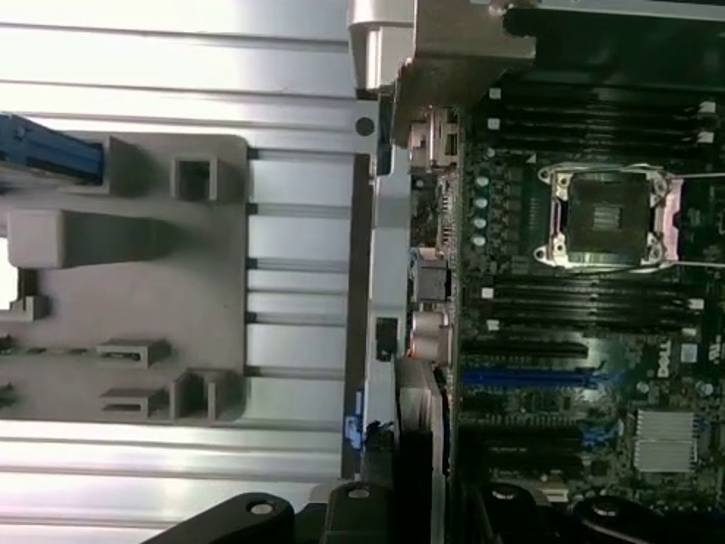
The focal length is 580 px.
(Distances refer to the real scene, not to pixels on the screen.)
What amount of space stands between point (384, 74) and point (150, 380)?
288 mm

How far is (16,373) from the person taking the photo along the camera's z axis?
42.6cm

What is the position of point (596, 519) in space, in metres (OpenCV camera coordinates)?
(0.040, 0.042, 0.095)

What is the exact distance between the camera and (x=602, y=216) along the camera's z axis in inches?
15.62

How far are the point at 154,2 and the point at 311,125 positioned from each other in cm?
14.2

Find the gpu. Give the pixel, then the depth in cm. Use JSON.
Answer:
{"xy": [418, 489], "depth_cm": 13.1}

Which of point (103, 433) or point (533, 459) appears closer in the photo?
point (533, 459)

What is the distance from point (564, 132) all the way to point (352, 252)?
171 millimetres

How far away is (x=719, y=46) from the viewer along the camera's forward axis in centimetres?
29.5

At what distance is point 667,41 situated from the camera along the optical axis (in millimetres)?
290

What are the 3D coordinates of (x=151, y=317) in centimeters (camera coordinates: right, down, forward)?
(-15.2, 3.3, 42.5)

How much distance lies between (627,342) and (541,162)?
0.143 m

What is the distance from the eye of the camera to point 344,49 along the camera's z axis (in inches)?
16.35

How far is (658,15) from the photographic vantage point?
249 millimetres

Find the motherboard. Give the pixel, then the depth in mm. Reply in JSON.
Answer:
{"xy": [718, 340], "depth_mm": 402}

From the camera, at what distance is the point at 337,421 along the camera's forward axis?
16.88 inches

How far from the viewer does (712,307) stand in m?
0.401

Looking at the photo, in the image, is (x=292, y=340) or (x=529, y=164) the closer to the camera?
(x=529, y=164)

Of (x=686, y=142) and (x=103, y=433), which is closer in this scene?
(x=686, y=142)
